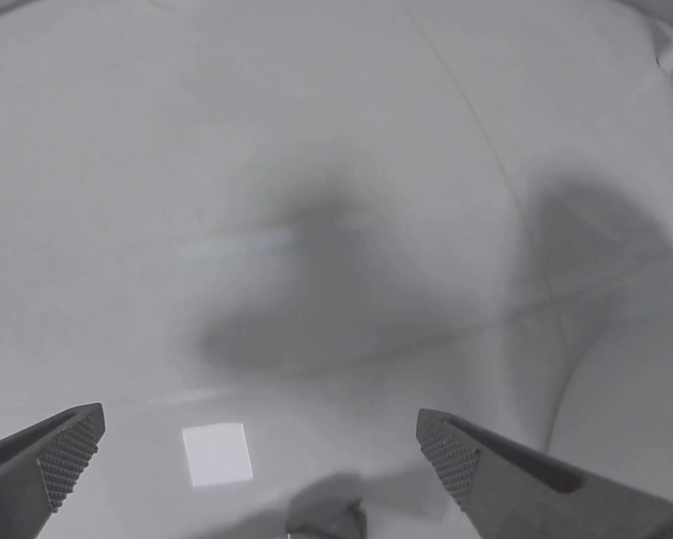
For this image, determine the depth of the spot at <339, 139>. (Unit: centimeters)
about 23.2 centimetres

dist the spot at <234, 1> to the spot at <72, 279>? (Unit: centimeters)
about 29.8 centimetres

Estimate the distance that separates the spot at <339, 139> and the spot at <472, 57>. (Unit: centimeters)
about 18.5 centimetres

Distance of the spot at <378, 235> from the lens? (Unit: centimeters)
about 21.8 centimetres

